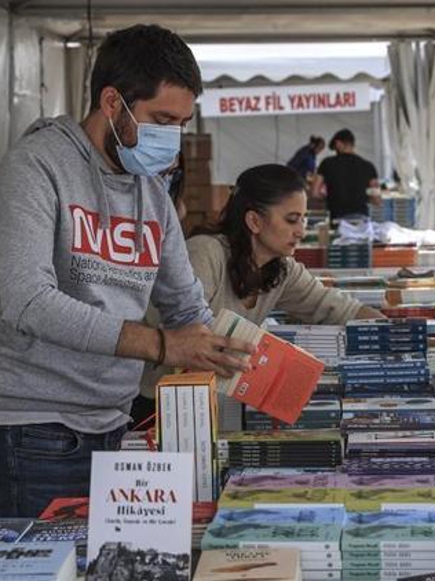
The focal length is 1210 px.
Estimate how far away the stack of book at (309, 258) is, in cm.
643.8
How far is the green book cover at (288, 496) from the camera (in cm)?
234.4
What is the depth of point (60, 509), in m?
2.379
